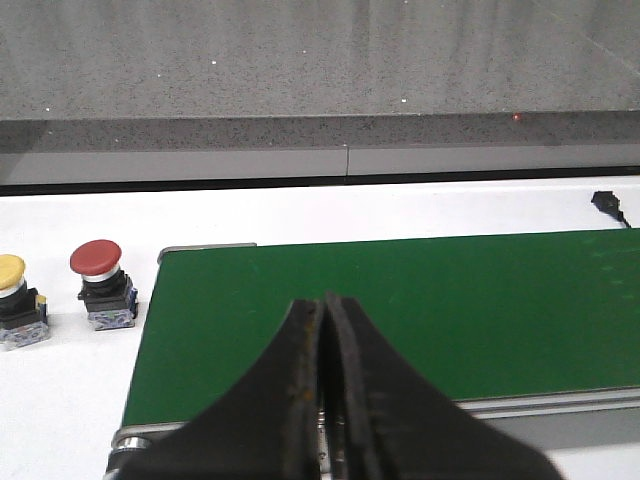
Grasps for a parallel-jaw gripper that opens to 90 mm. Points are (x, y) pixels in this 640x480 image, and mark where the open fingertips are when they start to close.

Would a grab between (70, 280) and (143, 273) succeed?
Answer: Yes

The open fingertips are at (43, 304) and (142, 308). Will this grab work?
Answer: No

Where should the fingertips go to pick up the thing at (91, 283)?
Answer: [[65, 295], [141, 267]]

